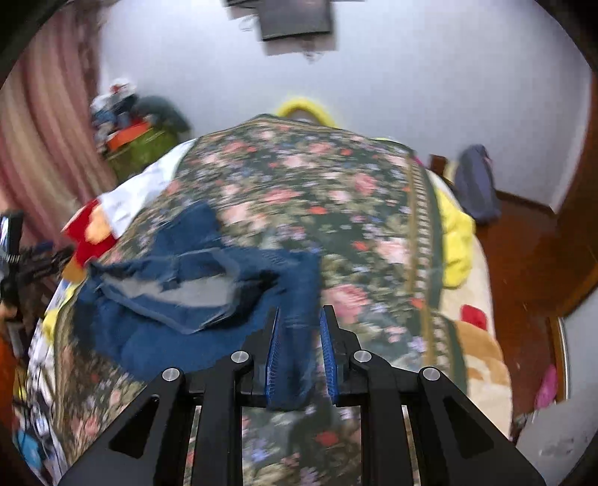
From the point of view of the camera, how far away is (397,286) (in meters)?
0.27

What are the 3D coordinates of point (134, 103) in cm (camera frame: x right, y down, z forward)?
(-112.5, -100.3, 99.1)

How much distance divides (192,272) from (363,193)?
328mm

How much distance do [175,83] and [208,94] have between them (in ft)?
1.01

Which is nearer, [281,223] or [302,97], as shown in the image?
[281,223]

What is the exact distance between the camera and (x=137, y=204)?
22.24 inches

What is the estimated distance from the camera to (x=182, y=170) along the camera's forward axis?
59.6 centimetres

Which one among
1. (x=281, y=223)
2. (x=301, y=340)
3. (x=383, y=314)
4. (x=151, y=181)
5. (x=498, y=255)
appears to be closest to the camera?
(x=301, y=340)

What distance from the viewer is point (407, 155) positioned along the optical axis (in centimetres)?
52.5

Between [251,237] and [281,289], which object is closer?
[281,289]

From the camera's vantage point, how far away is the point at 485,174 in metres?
0.95

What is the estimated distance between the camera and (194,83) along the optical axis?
3.686ft

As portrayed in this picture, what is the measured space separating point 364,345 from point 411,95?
134.3 centimetres

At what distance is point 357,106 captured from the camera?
1117mm

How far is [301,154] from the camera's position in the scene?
57.3 centimetres

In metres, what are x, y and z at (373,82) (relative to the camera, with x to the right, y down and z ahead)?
(0.402, -0.944, 0.970)

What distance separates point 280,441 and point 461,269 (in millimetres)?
356
